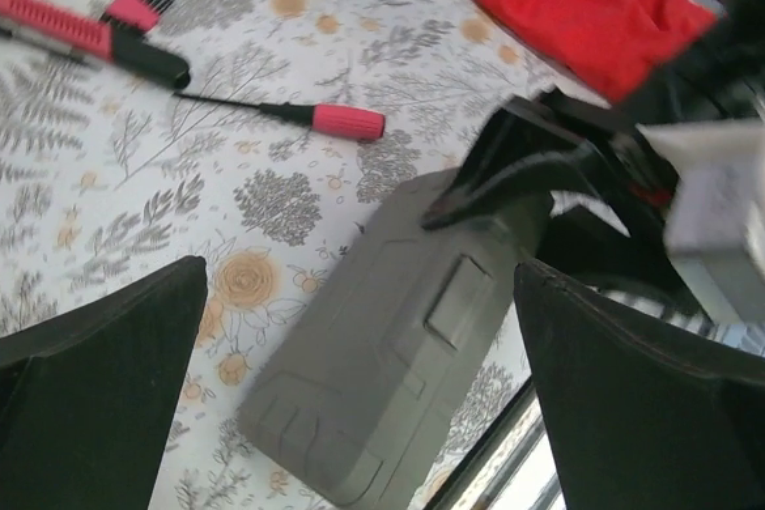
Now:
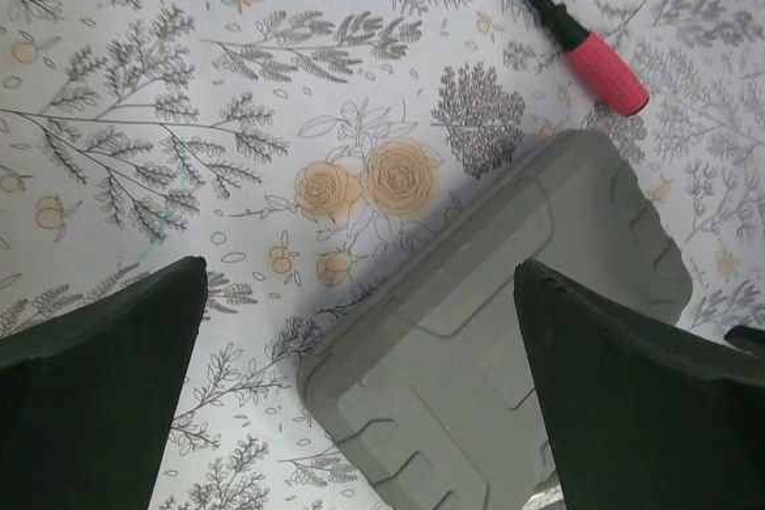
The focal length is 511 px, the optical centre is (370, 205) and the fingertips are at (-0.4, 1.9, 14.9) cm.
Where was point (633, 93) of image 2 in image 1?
[369, 121]
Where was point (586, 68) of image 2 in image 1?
[328, 127]
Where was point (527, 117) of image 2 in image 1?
[314, 182]
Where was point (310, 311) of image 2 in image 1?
[233, 410]
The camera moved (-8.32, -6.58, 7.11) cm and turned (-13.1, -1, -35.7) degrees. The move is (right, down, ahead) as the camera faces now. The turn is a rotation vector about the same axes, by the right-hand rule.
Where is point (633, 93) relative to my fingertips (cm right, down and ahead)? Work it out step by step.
Match in image 1: (369, 121)
Lens distortion: small
Without the rotation = (369, 121) rotated by (13.1, 1, 35.7) degrees = (467, 21)
Parallax in x = 467 - 633 = -166 px
Pixels from centre = 467 - 370 = 97 px
Depth = (focal length * move right - pixels from centre * move ahead) / parallax = (511 * (-8.32) - 97 * 7.11) / (-166) = (-4251.52 - 689.67) / (-166) = -4941.19 / (-166) = 29.8 cm
Right of the camera ~ 15.5 cm
Down from the camera ~ -6.6 cm
From the fingertips = (right, down, depth) - fingertips = (15.5, -6.6, 29.8) - (-0.4, 1.9, 14.9) = (15.9, -8.5, 14.9) cm
If I closed now, would that point be between the fingertips? no
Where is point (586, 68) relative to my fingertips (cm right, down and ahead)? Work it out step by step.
Match in image 1: (328, 127)
Lens distortion: small
Without the rotation = (328, 127) rotated by (13.1, 1, 35.7) degrees = (428, 1)
Parallax in x = 428 - 586 = -158 px
Pixels from centre = 428 - 370 = 58 px
Depth = (focal length * move right - pixels from centre * move ahead) / parallax = (511 * (-8.32) - 58 * 7.11) / (-158) = (-4251.52 - 412.38) / (-158) = -4663.9 / (-158) = 29.5 cm
Right of the camera ~ 12.6 cm
Down from the camera ~ -8.0 cm
From the fingertips = (right, down, depth) - fingertips = (12.6, -8.0, 29.5) - (-0.4, 1.9, 14.9) = (13.0, -9.9, 14.6) cm
If I closed now, would that point be between the fingertips? no
